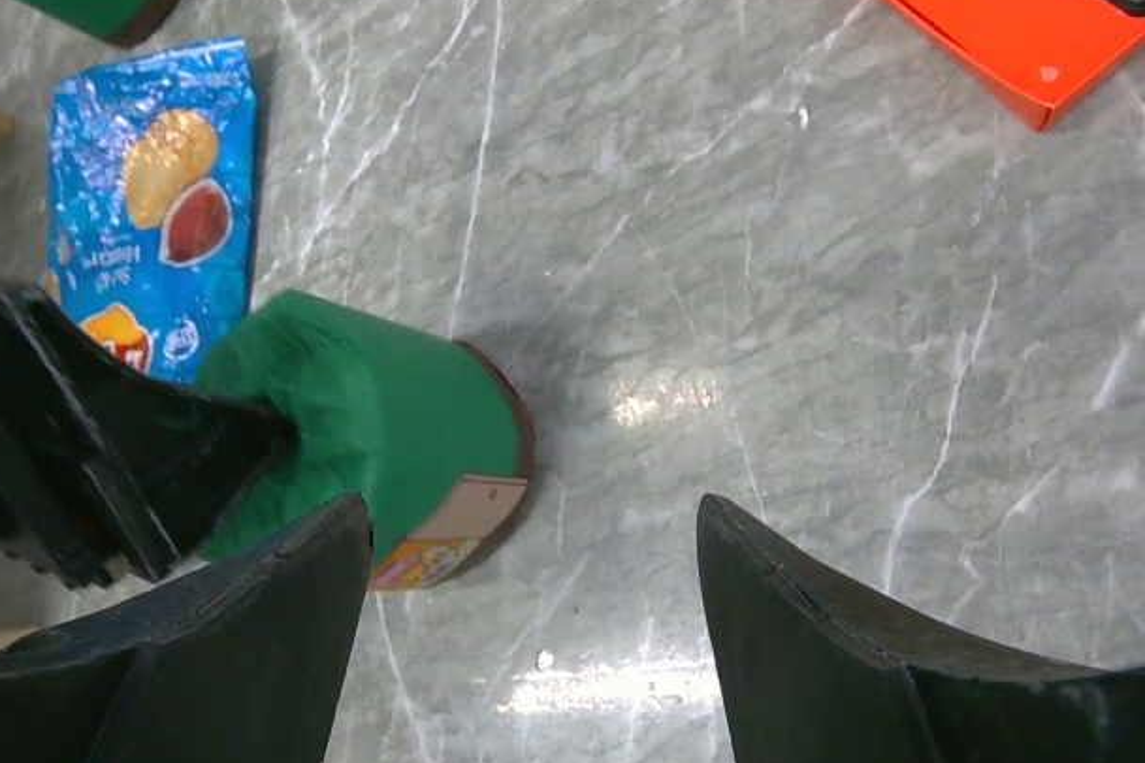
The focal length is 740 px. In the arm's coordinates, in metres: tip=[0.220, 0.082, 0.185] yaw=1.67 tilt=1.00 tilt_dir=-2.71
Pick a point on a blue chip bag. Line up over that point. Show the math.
Blue chip bag: pixel (138, 189)
Spot straight below the gripper: (744, 481)
Error right in the picture ≈ -0.369 m
Error up in the picture ≈ 0.176 m
Picture right, in the arm's axes = (cos(yaw), sin(yaw)) = (cos(1.67), sin(1.67)) = (-0.099, 0.995)
Picture up, in the arm's axes = (-sin(yaw), cos(yaw)) = (-0.995, -0.099)
Move = error right * picture right + error up * picture up = -0.369 * (-0.099, 0.995) + 0.176 * (-0.995, -0.099) = (-0.139, -0.385) m
New position = tip + move = (0.220, 0.082) + (-0.139, -0.385) = (0.081, -0.303) m
Length of the move = sqrt((-0.139)^2 + (-0.385)^2) = 0.409 m
Lined up before moving (within 0.02 m)? 0.409 >= 0.02, so no
